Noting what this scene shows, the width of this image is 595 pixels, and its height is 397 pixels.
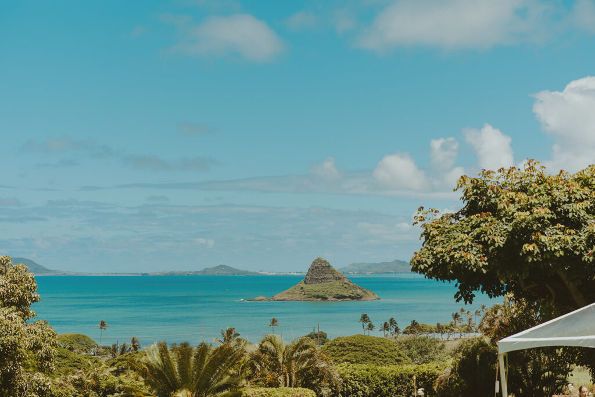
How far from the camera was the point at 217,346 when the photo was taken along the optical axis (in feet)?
49.1

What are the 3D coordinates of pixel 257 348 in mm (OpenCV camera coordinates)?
(-1425, 5366, 18078)

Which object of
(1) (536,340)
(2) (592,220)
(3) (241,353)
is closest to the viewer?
(1) (536,340)

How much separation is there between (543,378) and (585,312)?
9.89 metres

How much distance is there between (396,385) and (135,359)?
11008mm

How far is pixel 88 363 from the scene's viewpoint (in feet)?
138

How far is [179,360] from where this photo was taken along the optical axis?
1415 cm

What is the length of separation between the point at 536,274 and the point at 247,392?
356 inches

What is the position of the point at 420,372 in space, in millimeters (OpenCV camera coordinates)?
(4988, 7051, 20500)

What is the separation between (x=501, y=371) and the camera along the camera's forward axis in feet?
20.6

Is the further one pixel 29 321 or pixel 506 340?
pixel 29 321

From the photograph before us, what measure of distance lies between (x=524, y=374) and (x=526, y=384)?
306 millimetres

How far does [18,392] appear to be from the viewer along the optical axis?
1258cm

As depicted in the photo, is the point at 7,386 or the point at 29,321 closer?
the point at 7,386

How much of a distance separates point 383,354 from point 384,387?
67.2ft

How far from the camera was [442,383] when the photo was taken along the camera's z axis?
18.4 metres

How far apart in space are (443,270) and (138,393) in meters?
8.70

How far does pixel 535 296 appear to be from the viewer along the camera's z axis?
14.3 metres

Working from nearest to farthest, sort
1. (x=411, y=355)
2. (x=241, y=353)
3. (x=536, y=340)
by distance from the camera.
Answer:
(x=536, y=340), (x=241, y=353), (x=411, y=355)

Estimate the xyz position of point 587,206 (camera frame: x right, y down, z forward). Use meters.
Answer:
(6.62, 0.19, 11.55)

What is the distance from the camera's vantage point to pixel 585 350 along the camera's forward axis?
12609 millimetres

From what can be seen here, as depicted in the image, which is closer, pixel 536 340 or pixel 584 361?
pixel 536 340

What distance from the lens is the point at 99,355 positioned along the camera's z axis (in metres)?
64.3
